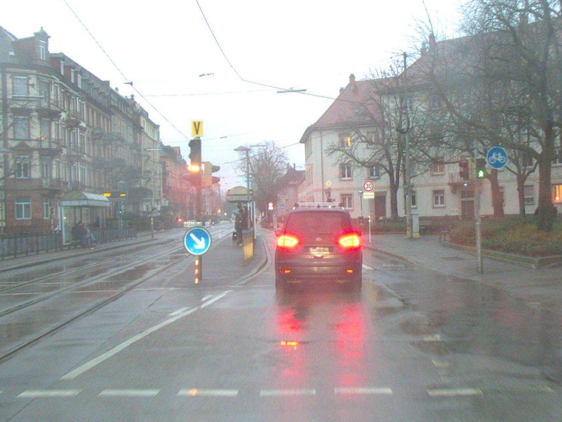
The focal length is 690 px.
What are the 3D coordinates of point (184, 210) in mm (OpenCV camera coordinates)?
(-2225, -15, 16148)

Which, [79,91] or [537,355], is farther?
[79,91]

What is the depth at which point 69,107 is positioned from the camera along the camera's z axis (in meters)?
77.2

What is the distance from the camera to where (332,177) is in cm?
7208

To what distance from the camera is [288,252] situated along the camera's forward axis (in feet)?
44.7

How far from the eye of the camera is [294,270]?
1359cm

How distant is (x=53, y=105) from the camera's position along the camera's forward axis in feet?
231

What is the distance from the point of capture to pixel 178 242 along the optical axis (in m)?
16.1

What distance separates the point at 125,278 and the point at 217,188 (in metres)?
2.85

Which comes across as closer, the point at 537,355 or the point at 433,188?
the point at 537,355

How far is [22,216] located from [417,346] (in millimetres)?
65521

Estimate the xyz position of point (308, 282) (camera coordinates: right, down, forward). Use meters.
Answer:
(0.54, 1.35, 13.61)

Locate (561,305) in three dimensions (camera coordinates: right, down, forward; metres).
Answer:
(4.59, 1.47, 11.07)

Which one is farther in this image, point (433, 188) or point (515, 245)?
point (433, 188)

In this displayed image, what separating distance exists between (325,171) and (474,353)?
6513cm

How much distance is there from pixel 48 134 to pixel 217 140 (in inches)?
2258

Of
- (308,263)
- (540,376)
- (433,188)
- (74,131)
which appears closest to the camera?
(540,376)

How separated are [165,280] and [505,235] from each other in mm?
13009

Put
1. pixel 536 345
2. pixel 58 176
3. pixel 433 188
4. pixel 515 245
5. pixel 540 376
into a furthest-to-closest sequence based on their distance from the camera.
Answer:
1. pixel 58 176
2. pixel 433 188
3. pixel 515 245
4. pixel 536 345
5. pixel 540 376

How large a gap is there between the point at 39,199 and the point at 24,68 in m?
12.0

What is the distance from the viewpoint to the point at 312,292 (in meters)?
13.6

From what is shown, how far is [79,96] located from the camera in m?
80.8

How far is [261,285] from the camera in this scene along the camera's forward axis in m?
15.9
